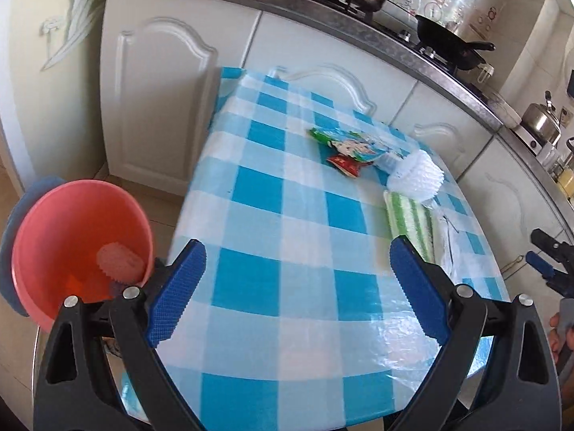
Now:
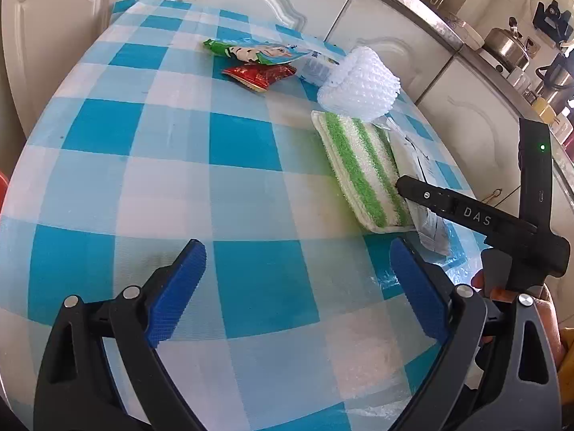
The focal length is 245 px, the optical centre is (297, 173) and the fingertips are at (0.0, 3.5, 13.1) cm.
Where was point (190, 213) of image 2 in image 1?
[321, 254]
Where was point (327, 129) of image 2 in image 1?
[391, 203]
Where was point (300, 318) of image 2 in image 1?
[374, 316]
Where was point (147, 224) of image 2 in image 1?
[298, 257]
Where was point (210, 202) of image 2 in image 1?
[331, 248]
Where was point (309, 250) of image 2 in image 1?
[381, 280]
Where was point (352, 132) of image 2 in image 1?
[407, 207]
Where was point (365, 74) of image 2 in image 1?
[421, 172]
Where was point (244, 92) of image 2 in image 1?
[342, 177]
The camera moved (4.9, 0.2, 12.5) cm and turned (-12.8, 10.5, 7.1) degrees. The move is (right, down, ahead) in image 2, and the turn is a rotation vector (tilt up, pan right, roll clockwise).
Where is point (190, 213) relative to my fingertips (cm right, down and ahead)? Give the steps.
In image 1: (321, 254)
Lens distortion: too large to triangulate
Depth ≈ 13.4 cm
Right of the camera ≈ -6.3 cm
Down from the camera ≈ 2.4 cm
Offset = (right, down, depth) - fingertips = (-6.3, 2.4, 13.4) - (0.0, 3.5, 13.1) = (-6.3, -1.1, 0.3) cm
Between the fingers? no
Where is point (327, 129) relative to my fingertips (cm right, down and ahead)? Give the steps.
In image 1: (391, 203)
Lens distortion: too large to triangulate
Depth ≈ 22.0 cm
Right of the camera = (x - centre x) × depth / focal length = (327 - 297) × 22.0 / 245 = 2.7 cm
Down from the camera = (y - centre y) × depth / focal length = (129 - 173) × 22.0 / 245 = -4.0 cm
Offset = (right, down, depth) - fingertips = (2.7, -4.0, 22.0) - (0.0, 3.5, 13.1) = (2.7, -7.5, 8.9) cm
Between the fingers? no
